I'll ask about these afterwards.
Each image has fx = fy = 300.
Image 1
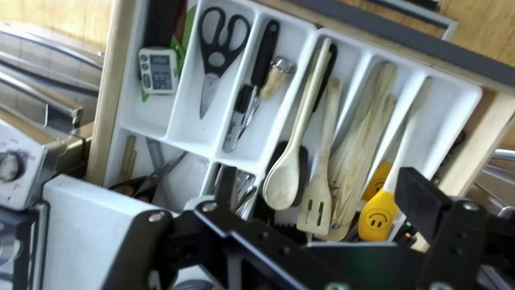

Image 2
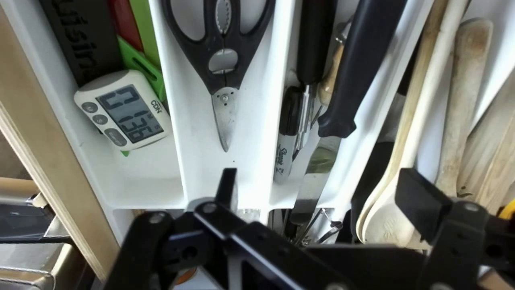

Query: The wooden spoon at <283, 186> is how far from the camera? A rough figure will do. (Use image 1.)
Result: Roughly 52 centimetres from the viewpoint.
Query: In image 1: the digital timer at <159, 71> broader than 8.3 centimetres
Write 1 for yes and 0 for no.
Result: 0
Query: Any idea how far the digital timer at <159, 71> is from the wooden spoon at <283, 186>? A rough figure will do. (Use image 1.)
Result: My estimate is 30 centimetres.
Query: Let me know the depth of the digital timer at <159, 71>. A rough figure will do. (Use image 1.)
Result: Roughly 52 centimetres.
